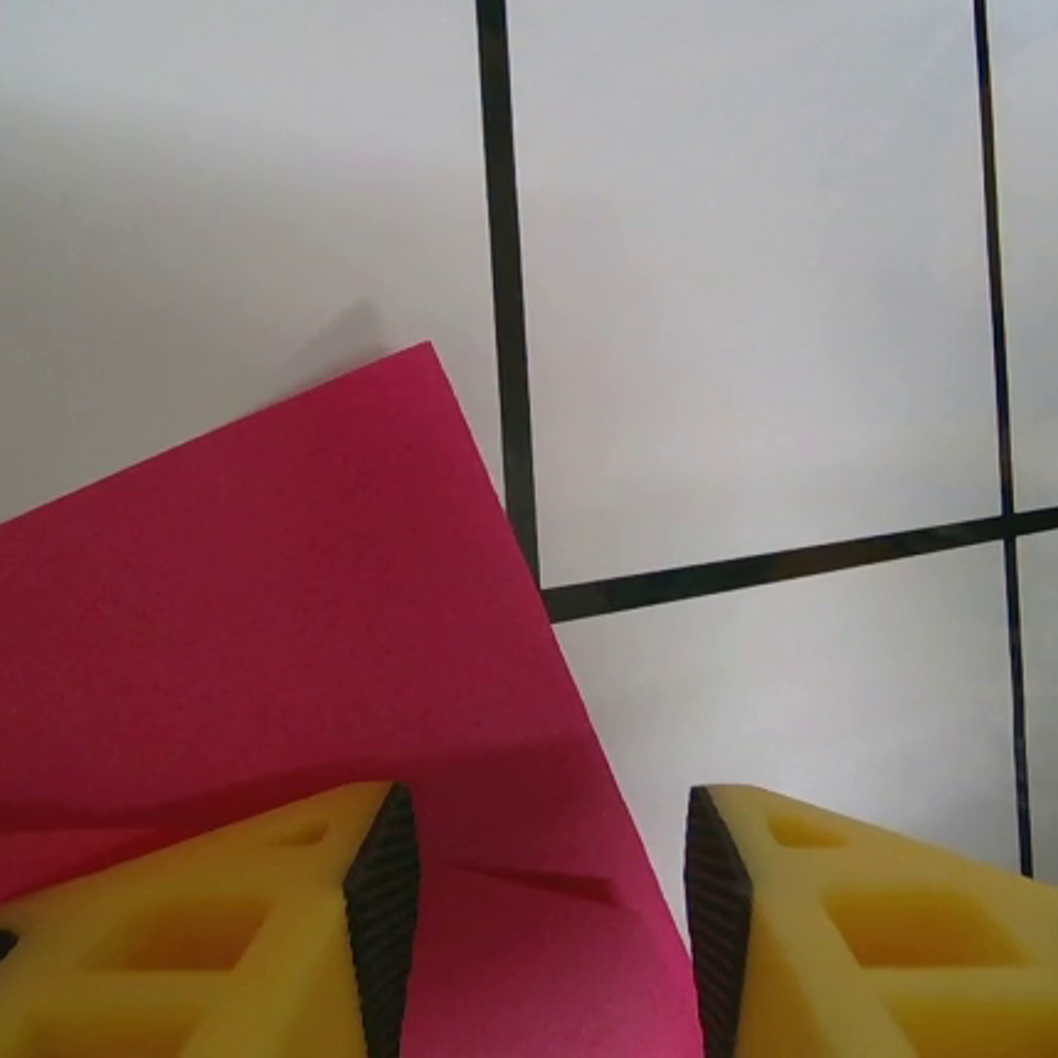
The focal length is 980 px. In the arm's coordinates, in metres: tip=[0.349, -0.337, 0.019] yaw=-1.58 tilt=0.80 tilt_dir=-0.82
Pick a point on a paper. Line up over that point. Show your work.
Paper: pixel (196, 639)
Going straight down, the gripper lands at: (488, 802)
Offset right in the picture ≈ -0.030 m
Offset up in the picture ≈ 0.019 m
Picture right, in the arm's axes = (cos(yaw), sin(yaw)) = (cos(-1.58), sin(-1.58)) = (-0.009, -1.000)
Picture up, in the arm's axes = (-sin(yaw), cos(yaw)) = (1.000, -0.009)
Move = offset right · picture right + offset up · picture up = -0.030 · (-0.009, -1.000) + 0.019 · (1.000, -0.009) = (0.019, 0.030) m
Target = tip + move = (0.349, -0.337) + (0.019, 0.030) = (0.368, -0.307) m
Length of the move = √(0.019² + 0.030²) = 0.036 m
Lined up before moving (within 0.02 m)? 0.036 ≥ 0.02, so no
